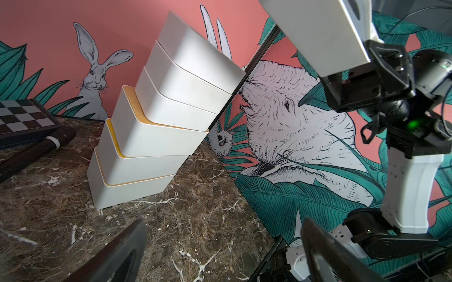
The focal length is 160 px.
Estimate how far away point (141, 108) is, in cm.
34.0
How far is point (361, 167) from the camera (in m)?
0.63
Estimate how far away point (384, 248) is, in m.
0.34
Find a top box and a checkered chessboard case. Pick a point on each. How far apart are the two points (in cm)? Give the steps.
Top box: at (193, 54), depth ≈ 28.0 cm
Checkered chessboard case: at (35, 126), depth ≈ 42.8 cm
Offset across the image ≈ 46.9 cm
Depth offset = 42.8 − 28.0 = 14.8 cm
Total distance = √(offset across the image² + depth offset²) = √(46.9² + 14.8²) = 49.2 cm
